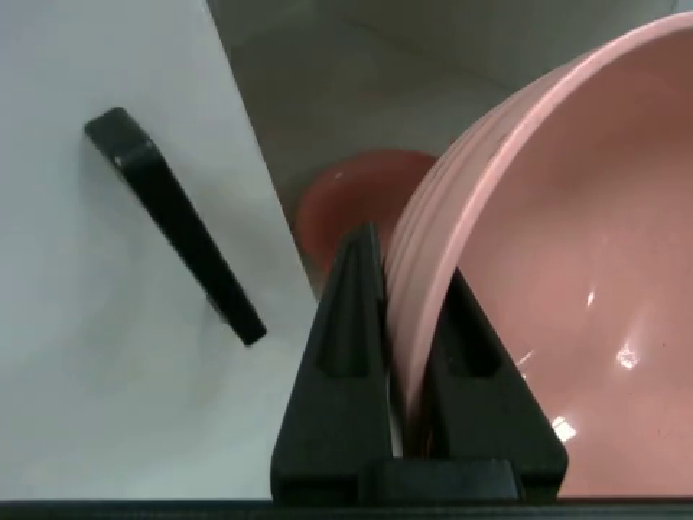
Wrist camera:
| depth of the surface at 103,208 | 5.6 inches |
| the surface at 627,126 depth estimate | 5.0 inches |
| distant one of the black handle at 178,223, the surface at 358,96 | the surface at 358,96 |
